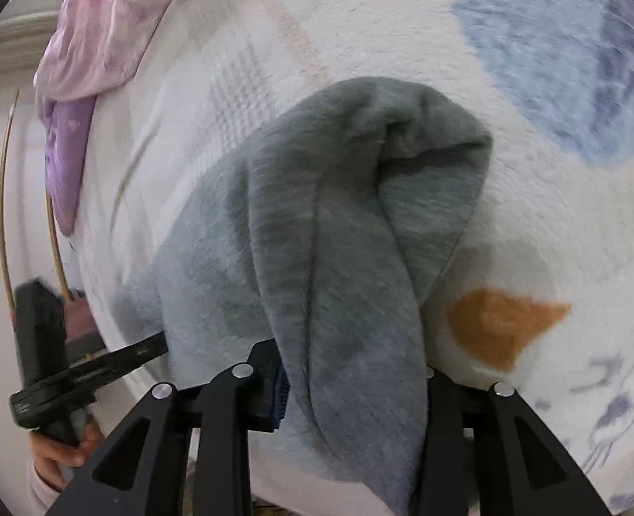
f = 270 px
Need depth of the point at (440, 121) from the camera. Answer in millimetres. Digits only.
Answer: 76
Need depth of the point at (535, 360) from the camera. Answer in millimetres. Digits only.
Answer: 83
Need depth of the point at (434, 283) from the camera. Answer in millimetres. Digits only.
Answer: 92
Need depth of the point at (347, 190) from the camera. Answer in millimetres. Digits only.
Answer: 92
Need depth of the point at (485, 198) from the camera. Answer in millimetres. Digits only.
Answer: 84
Need depth of the point at (155, 96) from the camera. Answer in millimetres. Digits only.
Answer: 201
Is the point at (195, 150) less than 380 millimeters away from where the picture was taken? (yes/no)
Answer: Yes
Kindly provide the distance between the point at (347, 190) and the point at (434, 283). Answer in millimetres. Digits only.
Answer: 46
